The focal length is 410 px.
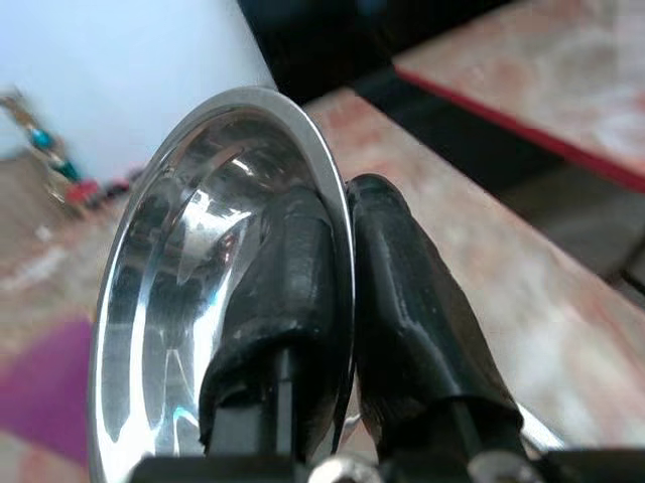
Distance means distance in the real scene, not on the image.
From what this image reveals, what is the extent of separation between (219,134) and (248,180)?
0.021 meters

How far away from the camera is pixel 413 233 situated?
0.226 feet

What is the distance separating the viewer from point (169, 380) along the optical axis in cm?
17.1

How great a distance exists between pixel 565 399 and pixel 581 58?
1.624 ft

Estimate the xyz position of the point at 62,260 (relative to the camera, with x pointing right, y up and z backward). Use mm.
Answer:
(-483, -48, -767)

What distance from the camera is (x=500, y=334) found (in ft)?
0.789

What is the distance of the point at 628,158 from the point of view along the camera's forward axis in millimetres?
309

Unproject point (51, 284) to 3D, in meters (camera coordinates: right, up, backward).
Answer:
(-0.445, -0.083, -0.678)

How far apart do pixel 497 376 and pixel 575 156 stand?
361 mm

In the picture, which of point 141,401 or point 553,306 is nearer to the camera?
point 141,401

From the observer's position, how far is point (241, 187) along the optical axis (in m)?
0.167

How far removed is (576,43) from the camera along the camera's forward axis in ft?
1.883

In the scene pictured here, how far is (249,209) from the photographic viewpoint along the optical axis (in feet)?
0.555

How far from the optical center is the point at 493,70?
0.620 meters

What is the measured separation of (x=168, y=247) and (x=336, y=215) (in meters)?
0.131

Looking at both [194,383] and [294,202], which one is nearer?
[294,202]

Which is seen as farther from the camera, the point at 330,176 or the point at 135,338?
the point at 135,338
